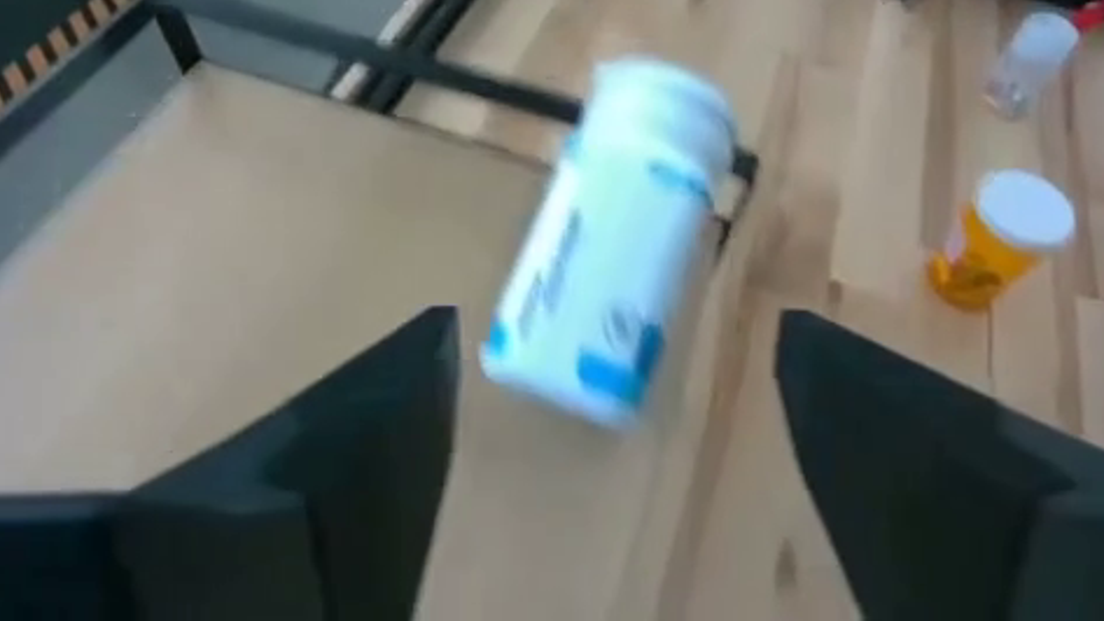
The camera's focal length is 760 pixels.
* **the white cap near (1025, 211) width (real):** 4.4 cm
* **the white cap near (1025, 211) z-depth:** 35.9 cm
